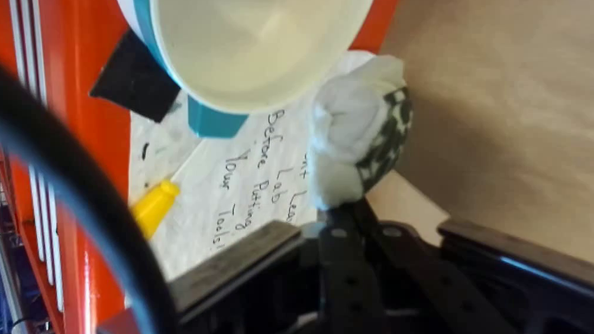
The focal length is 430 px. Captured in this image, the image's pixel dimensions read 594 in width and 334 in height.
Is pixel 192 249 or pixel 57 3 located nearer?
pixel 57 3

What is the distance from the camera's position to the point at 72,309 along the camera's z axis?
1.259 ft

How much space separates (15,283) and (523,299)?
78.8 cm

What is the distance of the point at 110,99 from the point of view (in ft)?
0.757

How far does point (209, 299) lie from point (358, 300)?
3.2 centimetres

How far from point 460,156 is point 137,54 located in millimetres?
480

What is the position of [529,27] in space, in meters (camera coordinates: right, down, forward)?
(0.253, -0.153, 0.495)

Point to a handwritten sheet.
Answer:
[244, 194]

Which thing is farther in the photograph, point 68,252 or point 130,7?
point 68,252

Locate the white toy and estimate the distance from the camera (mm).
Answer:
(345, 123), 144 mm

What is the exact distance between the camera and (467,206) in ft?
1.998

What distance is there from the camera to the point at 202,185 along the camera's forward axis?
32.1 centimetres

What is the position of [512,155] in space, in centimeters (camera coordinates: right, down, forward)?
(26.0, -1.3, 54.4)

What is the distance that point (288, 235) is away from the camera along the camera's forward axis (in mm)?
122

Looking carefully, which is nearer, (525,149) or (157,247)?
(157,247)

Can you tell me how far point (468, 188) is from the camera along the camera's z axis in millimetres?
600

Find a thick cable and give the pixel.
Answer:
(64, 156)

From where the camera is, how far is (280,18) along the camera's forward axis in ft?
0.794

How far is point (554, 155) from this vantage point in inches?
20.14

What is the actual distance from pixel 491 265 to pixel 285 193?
28.9 cm

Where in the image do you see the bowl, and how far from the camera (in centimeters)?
(250, 29), 23.6 centimeters
